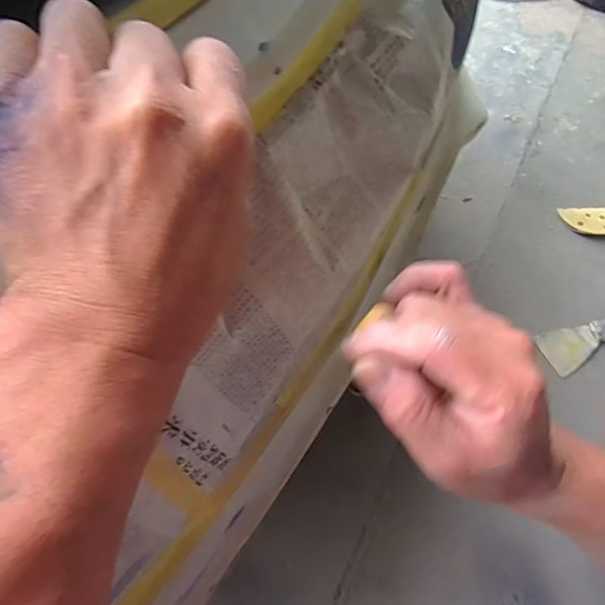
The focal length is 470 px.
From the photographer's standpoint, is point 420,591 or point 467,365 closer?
point 467,365

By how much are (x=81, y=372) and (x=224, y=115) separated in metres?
0.093

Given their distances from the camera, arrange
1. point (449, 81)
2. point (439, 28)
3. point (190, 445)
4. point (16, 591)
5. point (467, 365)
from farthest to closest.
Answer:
point (449, 81)
point (439, 28)
point (190, 445)
point (467, 365)
point (16, 591)

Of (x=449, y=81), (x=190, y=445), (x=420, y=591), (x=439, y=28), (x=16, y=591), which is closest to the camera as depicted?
(x=16, y=591)

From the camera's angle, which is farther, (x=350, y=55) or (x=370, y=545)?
(x=370, y=545)

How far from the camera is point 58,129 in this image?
0.150m

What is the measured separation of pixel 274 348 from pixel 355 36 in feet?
0.698

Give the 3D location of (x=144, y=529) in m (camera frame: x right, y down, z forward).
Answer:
(-0.085, 0.124, 0.279)

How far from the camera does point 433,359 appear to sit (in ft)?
0.619

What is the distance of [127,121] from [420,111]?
0.888 feet

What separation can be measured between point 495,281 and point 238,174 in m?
0.711

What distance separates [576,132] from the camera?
91.0cm

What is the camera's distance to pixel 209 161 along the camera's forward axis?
0.158 m

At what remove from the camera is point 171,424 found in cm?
27.0

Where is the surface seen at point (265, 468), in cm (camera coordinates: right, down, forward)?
(-3.0, 14.3, 42.4)

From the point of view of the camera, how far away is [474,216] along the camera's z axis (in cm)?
84.6

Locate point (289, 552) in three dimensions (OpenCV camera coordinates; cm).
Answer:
(-1.4, 32.5, 64.1)

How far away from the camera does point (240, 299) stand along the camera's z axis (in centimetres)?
27.2

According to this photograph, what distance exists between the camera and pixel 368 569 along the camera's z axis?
61.4 centimetres

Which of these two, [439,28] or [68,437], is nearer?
[68,437]

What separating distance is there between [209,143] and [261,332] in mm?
151

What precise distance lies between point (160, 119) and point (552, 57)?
1186 mm

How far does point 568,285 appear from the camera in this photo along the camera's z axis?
778 millimetres
